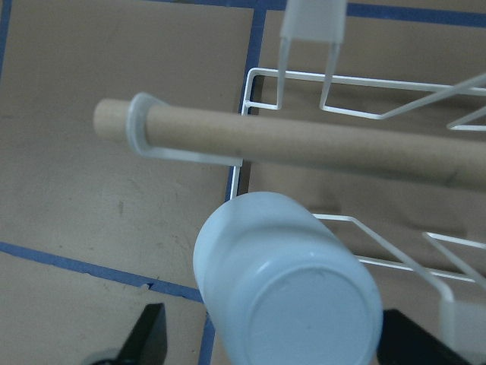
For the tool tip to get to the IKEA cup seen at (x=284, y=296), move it 0 centimetres to the right, 3 centimetres up and 4 centimetres back.
